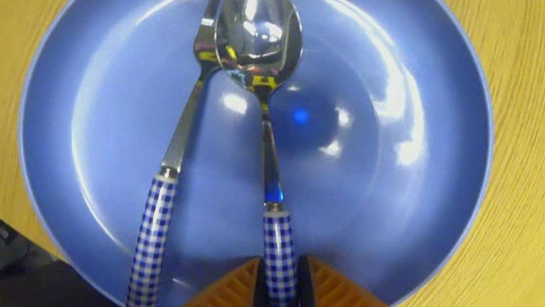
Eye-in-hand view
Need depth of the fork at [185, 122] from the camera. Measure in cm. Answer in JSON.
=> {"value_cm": 13.3}
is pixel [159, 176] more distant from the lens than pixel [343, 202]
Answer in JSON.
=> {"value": false}
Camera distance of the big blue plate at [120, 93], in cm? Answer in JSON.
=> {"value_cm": 13.5}
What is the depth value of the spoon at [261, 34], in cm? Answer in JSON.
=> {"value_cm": 12.8}
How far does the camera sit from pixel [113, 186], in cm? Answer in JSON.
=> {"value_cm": 14.1}
